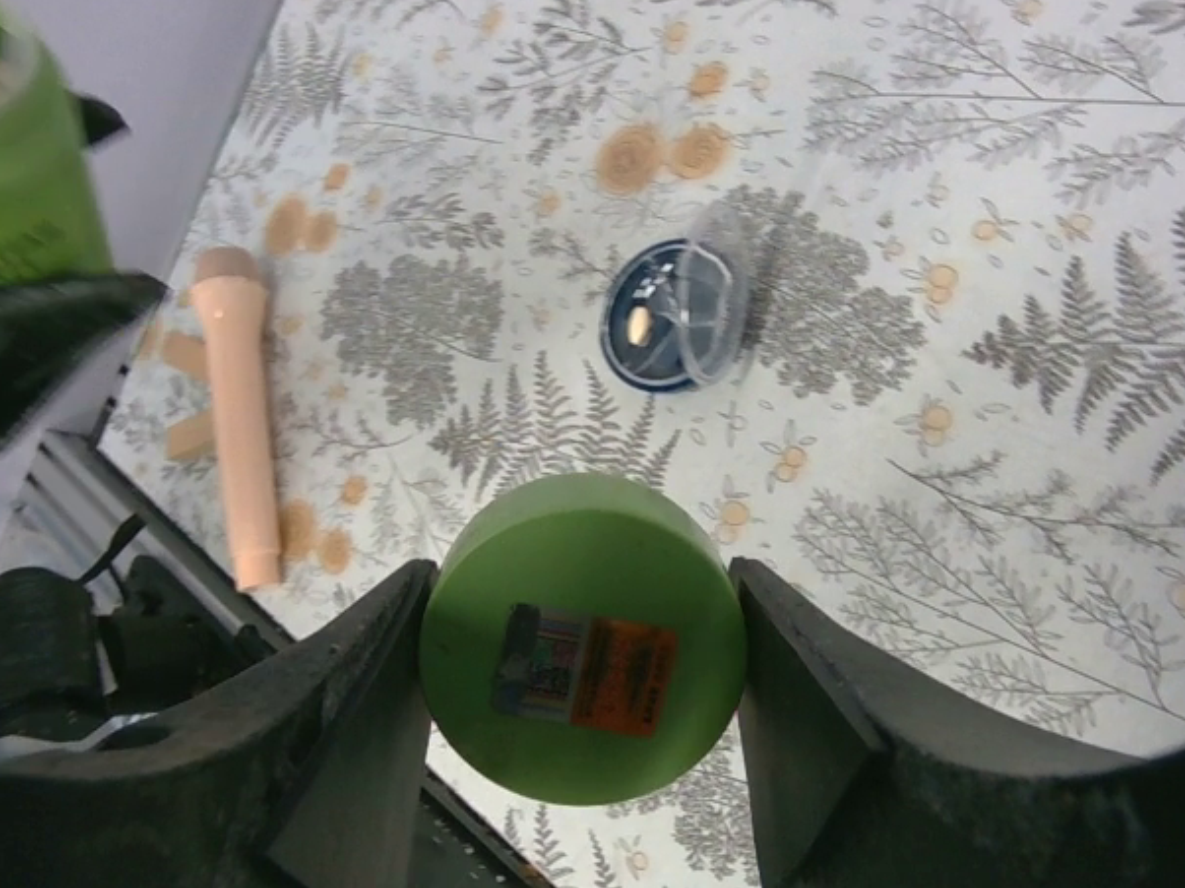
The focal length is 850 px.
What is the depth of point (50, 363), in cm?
23.1
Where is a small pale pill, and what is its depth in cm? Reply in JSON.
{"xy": [642, 327], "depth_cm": 41.0}
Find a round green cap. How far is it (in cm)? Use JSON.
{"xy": [581, 636], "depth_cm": 12.0}
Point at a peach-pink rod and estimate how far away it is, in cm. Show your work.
Pixel: (239, 416)
Edges: (226, 246), (245, 588)
Apparent size = sqrt((245 - 226)^2 + (588 - 246)^2) = 343 px
Physical size ≈ 23.0 cm
Distance from the camera = focal length * physical size / apparent size = 850 * 23.0 / 343 = 57.0 cm
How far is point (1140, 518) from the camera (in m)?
0.301
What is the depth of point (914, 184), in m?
0.364
